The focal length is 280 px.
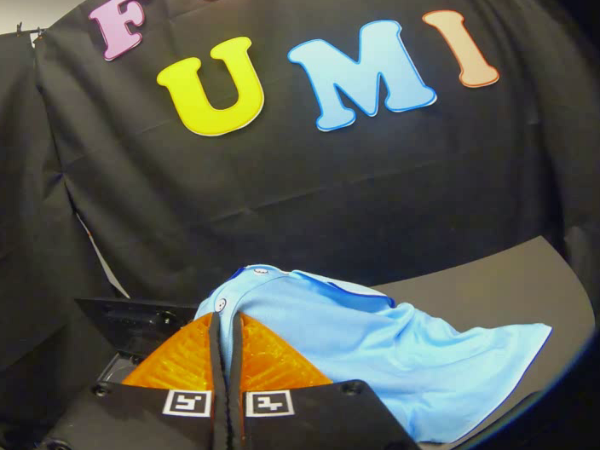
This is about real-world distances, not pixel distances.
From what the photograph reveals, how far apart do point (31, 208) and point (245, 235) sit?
75.9 centimetres

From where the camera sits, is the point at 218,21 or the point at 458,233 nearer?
the point at 218,21

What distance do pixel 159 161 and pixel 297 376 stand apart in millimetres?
870

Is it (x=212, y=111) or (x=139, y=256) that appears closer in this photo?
(x=212, y=111)

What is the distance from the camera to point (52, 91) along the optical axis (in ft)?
2.02

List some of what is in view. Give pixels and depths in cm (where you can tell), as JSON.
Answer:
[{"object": "light blue buttoned fabric garment", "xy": [377, 352]}, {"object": "dark machine", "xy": [125, 322], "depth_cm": 40.4}]

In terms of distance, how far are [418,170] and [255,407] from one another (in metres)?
0.81

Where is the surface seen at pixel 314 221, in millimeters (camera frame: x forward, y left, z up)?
(857, -44, 13)

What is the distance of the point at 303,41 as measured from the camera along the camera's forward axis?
2.067 feet

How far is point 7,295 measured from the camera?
1.586 feet

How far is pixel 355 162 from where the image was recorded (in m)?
0.77

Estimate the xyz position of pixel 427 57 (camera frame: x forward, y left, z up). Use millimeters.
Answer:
(592, -403, 512)

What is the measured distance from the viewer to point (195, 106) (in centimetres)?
73.4

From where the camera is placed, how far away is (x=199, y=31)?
2.049 ft

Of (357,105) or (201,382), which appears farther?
(357,105)

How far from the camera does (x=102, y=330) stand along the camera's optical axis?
0.45 meters

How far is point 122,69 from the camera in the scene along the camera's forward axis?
2.154 feet

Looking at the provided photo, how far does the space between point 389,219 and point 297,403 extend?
0.82 metres
